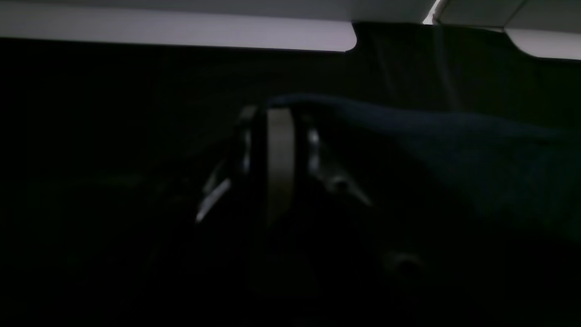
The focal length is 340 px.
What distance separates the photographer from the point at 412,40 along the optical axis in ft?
1.435

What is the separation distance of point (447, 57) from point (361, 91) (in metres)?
0.137

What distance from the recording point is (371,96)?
38.4 cm

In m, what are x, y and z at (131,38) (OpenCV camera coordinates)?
(-0.184, -0.144, 0.377)

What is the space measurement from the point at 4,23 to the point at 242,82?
28.0cm

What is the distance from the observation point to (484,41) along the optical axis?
0.459 m

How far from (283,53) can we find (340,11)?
96 millimetres

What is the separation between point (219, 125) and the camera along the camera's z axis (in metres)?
0.332

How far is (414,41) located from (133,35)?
34.5cm

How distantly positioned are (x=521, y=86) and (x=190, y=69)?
1.323 ft

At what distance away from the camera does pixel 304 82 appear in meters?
0.382

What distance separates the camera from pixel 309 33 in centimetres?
42.0

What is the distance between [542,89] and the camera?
0.435m

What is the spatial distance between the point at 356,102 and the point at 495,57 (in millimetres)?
230

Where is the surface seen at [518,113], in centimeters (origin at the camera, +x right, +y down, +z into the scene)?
(26.6, -5.9, 40.6)

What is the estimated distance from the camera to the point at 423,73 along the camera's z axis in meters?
0.414

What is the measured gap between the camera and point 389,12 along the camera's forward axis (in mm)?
433

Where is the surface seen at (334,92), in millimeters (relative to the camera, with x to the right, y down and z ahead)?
(49, -80, 381)
